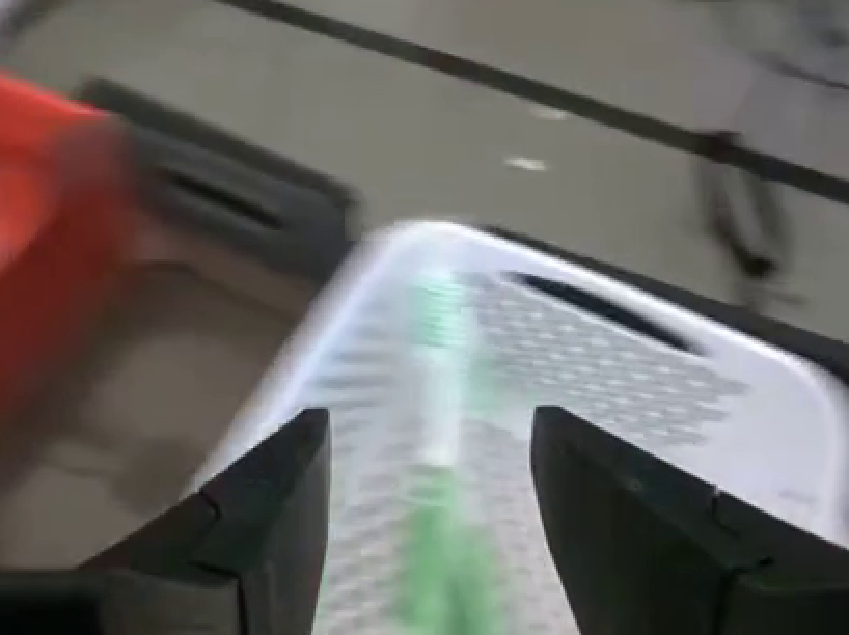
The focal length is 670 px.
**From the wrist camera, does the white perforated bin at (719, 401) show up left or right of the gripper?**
right

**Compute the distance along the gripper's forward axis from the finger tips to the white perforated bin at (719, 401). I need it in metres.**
0.093 metres

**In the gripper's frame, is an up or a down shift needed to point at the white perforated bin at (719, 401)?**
down

